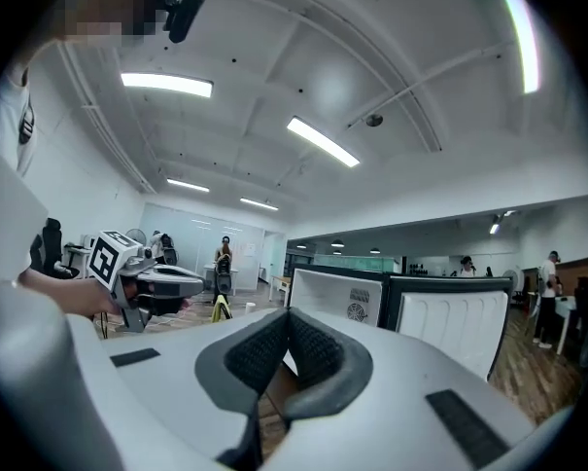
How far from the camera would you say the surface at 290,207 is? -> 5.87 m
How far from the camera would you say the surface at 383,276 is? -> 0.27 m
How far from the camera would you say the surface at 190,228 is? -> 3.99 m
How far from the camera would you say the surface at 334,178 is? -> 3.83 m
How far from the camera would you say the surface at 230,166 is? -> 3.88 m
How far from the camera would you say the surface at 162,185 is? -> 3.57 m
